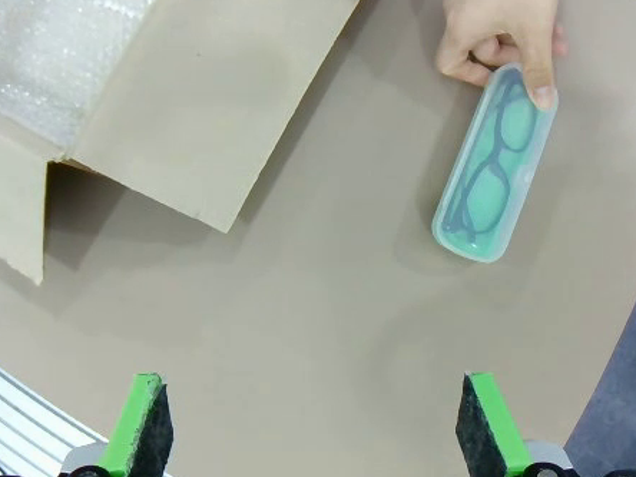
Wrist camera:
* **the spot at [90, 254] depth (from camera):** 0.41 meters
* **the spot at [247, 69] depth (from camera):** 0.35 meters
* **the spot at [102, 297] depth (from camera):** 0.41 meters
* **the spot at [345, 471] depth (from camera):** 0.41 meters
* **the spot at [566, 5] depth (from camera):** 0.41 meters
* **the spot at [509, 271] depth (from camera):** 0.41 meters
